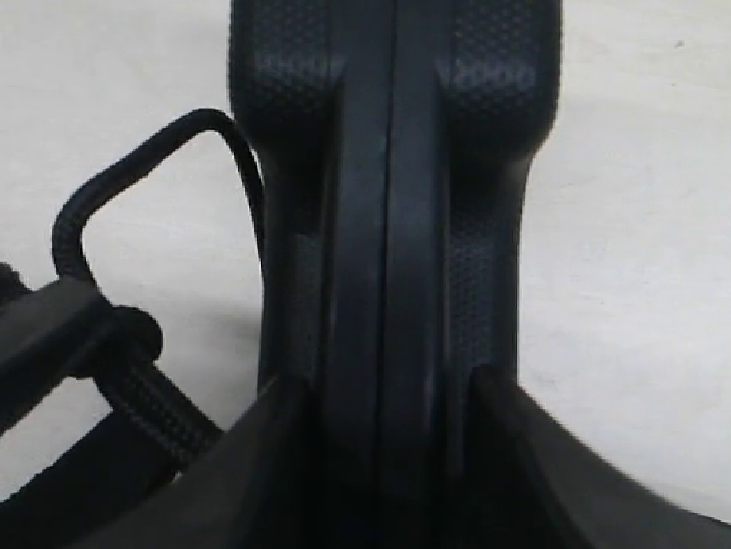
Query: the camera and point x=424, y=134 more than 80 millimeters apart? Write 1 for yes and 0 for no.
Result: 1
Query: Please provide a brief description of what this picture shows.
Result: A black object with textured sides and a smooth central ridge is positioned between two dark gripper fingers over a pale surface, with a black cord looped to its left.
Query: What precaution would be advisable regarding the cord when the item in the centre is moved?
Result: Avoid snagging the cord.
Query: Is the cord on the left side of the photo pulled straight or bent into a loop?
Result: Bent into a loop.
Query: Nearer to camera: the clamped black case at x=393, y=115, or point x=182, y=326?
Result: That's the clamped black case at x=393, y=115.
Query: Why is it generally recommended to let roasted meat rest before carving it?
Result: Resting helps the meat retain its juices when it is cut.
